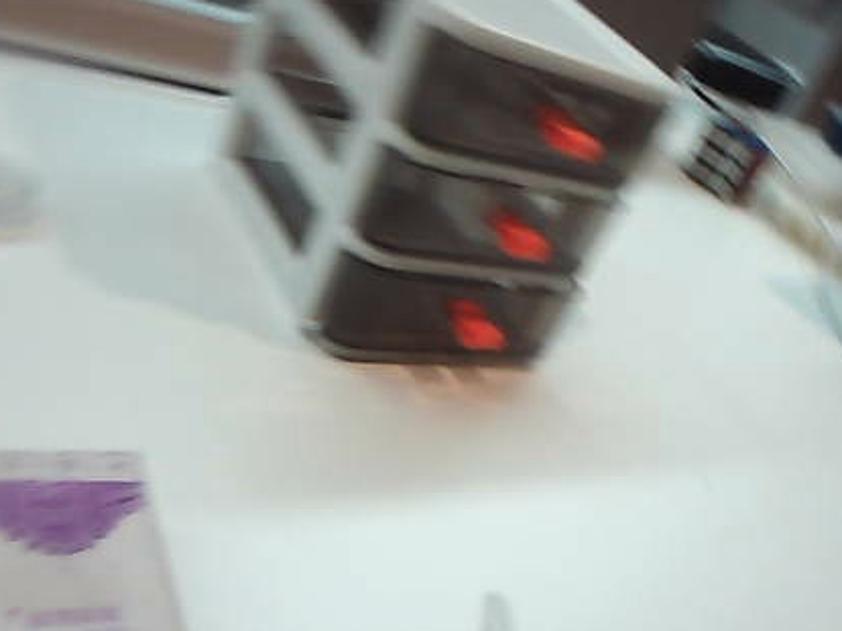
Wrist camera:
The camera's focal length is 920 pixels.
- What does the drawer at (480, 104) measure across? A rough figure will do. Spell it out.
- four centimetres
